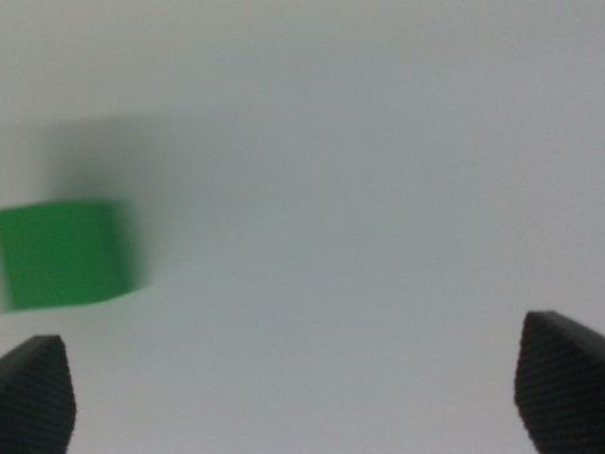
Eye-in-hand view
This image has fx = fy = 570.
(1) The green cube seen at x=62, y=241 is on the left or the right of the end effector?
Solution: left
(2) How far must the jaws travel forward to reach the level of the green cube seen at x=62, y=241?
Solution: 5.3 inches
